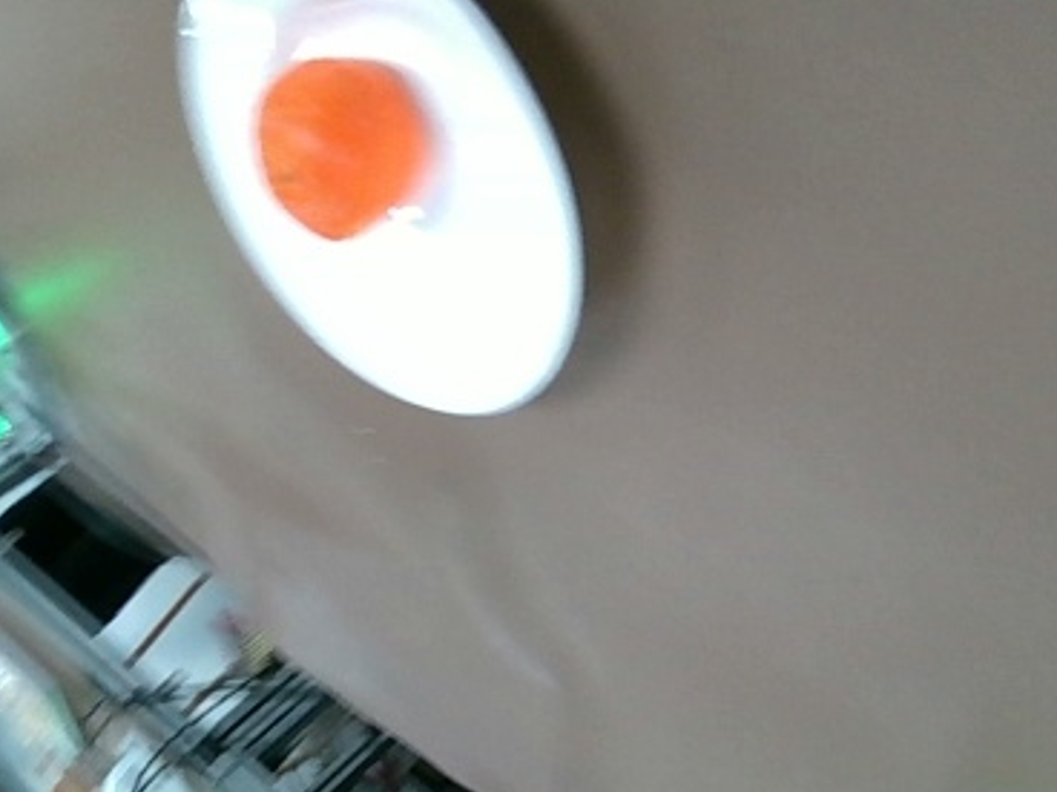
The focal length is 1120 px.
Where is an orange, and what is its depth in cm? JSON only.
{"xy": [346, 144], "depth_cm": 44.3}
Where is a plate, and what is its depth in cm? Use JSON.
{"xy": [475, 302], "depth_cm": 49.4}
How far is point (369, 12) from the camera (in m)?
0.435
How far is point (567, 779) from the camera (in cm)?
76.1
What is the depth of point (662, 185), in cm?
40.2
